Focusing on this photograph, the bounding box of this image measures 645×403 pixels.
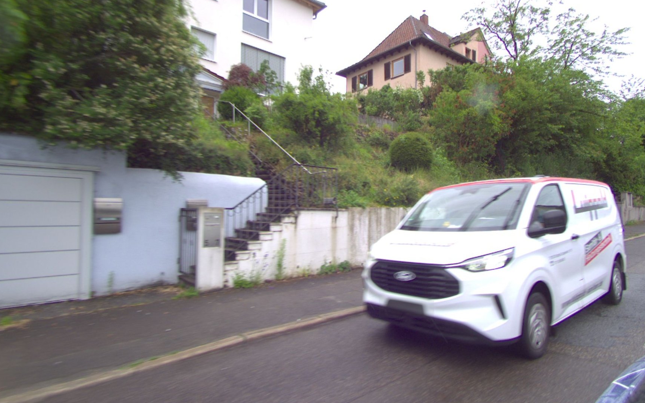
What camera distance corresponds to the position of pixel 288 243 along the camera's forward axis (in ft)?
25.5

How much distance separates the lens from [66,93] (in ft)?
19.7

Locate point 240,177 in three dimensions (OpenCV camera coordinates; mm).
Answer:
(-1859, -523, 8396)

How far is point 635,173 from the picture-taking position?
25.0 metres

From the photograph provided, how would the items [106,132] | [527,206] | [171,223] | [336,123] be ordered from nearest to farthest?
[527,206] → [106,132] → [171,223] → [336,123]

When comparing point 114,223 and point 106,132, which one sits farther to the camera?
point 114,223

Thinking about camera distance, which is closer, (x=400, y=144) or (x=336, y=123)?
(x=336, y=123)

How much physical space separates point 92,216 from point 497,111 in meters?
12.9

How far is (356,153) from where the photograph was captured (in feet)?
41.9

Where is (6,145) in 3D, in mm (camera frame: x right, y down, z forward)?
(-4965, -849, 5873)

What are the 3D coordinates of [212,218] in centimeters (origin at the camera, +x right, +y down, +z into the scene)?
(-198, 29, 666)

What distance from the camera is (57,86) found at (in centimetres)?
586

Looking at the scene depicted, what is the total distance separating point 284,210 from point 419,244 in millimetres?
4003

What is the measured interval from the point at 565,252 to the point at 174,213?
6595mm

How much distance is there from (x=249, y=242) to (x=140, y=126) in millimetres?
2722

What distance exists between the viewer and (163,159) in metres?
7.50

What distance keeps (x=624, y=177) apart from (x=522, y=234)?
28.5 m

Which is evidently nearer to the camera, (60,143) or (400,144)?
(60,143)

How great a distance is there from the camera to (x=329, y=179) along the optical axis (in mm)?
9534

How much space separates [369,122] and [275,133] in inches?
200

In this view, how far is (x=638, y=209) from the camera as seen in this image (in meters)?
24.9

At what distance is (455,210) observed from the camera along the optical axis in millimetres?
6122

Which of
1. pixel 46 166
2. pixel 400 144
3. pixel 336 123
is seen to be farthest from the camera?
pixel 400 144
